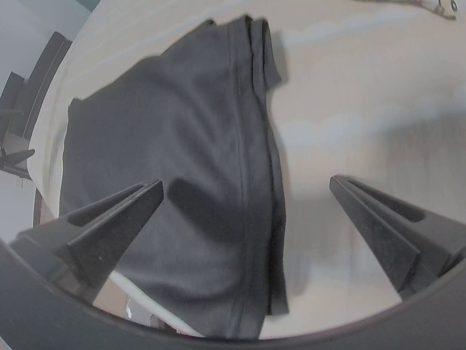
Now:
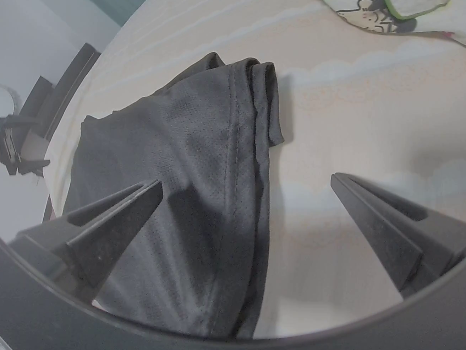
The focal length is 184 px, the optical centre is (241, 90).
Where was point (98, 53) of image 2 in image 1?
[69, 41]
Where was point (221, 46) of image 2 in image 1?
[212, 15]
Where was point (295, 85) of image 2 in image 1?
[288, 41]
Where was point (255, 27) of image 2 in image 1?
out of view
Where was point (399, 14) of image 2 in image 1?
out of view
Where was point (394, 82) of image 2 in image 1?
[375, 38]
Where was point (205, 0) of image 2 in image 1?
out of view
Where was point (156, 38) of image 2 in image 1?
[137, 15]
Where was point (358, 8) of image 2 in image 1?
out of view
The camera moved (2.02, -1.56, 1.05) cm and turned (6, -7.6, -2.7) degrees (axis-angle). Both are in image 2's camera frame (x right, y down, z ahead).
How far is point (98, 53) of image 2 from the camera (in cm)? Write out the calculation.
Match in image 1: (69, 41)
Lens distortion: too large to triangulate
Estimated depth ~ 188.0 cm
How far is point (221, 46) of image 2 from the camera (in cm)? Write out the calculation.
Match in image 1: (212, 15)
Lens distortion: small
Without the rotation = (212, 15) rotated by (-6, 7.6, 2.7) degrees = (240, 37)
Shift in x = 240 - 221 = 19 px
Pixels from centre = 240 - 241 = -1 px
Depth = (focal length * move right - pixels from centre * move ahead) / shift = (184 * 2.02 - (-1) * 1.05) / 19 = (371.68 - (-1.05)) / 19 = 372.73 / 19 = 19.6 cm
